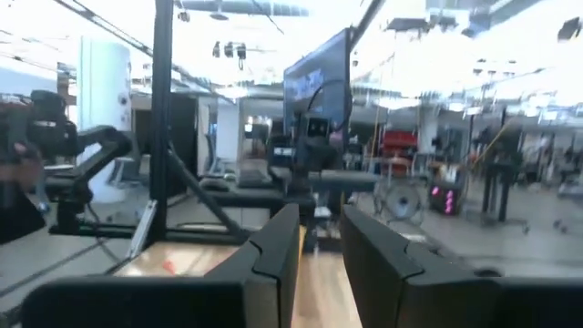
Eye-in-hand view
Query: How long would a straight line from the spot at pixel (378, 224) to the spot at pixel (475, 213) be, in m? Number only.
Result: 5.561
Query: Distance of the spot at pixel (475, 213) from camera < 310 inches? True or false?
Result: true
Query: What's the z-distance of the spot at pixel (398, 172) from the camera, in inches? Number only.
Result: 192.8
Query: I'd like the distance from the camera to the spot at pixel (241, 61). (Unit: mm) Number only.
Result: 4735
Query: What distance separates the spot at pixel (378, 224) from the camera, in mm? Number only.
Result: 87
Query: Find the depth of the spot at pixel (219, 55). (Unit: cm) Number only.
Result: 470.8
